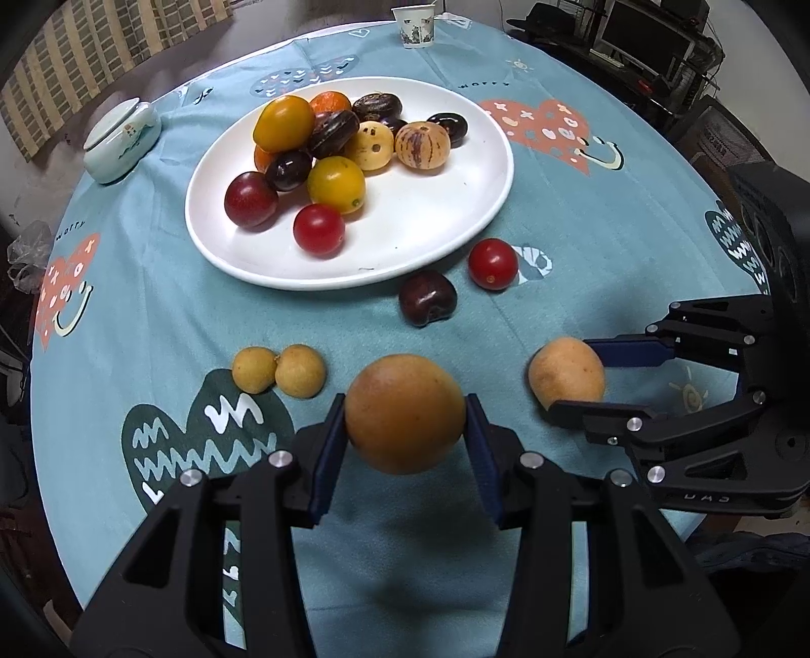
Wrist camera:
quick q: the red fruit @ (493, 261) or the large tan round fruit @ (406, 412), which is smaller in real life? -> red fruit
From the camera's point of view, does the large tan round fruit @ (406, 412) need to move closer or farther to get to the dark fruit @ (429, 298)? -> farther
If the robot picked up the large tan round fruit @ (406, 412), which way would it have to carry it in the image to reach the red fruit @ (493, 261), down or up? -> up
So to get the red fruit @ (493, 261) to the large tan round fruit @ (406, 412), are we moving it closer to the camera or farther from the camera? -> closer
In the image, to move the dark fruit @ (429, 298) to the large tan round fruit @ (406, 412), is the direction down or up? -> down
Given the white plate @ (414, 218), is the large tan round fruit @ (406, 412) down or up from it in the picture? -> down
